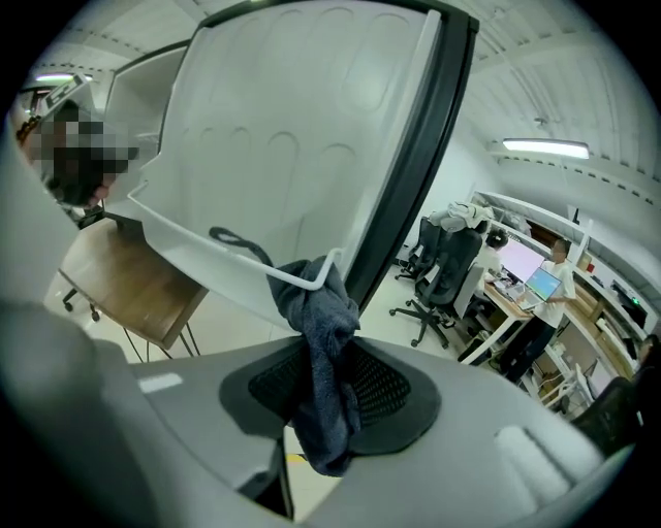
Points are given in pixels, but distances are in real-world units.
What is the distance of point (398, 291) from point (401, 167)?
2049mm

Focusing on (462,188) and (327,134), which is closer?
(327,134)

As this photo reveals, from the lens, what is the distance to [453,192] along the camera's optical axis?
2.13 m

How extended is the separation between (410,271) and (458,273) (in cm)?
135.8

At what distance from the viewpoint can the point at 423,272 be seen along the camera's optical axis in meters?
1.36

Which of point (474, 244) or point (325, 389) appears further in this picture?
point (474, 244)

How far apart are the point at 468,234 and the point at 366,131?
3.965ft

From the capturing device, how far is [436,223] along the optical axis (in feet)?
3.63

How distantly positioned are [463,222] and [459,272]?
0.38m

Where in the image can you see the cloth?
[324,360]

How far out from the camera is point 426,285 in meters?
1.27

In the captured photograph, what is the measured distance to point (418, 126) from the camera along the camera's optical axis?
10.8 centimetres

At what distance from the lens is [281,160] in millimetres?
143

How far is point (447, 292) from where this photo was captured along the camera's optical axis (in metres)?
1.06

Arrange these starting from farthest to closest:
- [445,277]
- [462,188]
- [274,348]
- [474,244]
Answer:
[462,188], [445,277], [474,244], [274,348]

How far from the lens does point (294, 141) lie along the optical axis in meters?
0.13

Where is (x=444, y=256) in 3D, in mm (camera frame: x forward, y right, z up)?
(1153, 946, 38)

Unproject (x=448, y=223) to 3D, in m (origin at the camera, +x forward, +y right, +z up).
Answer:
(0.950, 0.830, 0.269)
